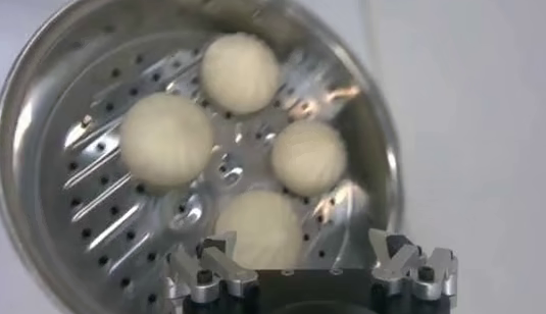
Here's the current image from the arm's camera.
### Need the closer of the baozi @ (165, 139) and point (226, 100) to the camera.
Should be the baozi @ (165, 139).

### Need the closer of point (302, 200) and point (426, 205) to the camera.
Should be point (302, 200).

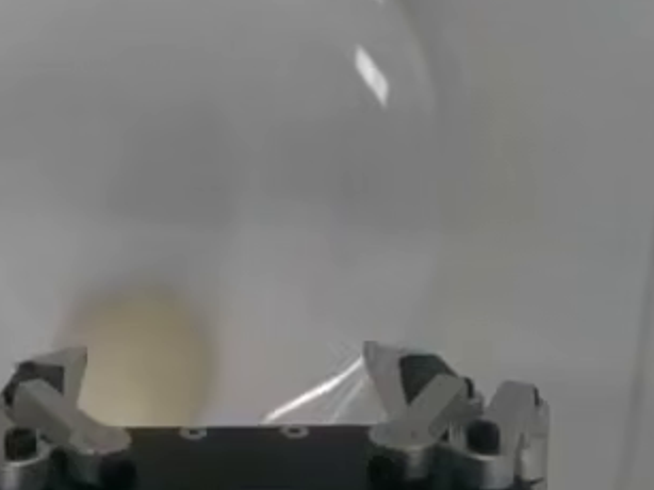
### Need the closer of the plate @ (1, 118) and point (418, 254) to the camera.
Should be the plate @ (1, 118).

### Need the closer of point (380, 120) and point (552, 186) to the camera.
Should be point (380, 120).

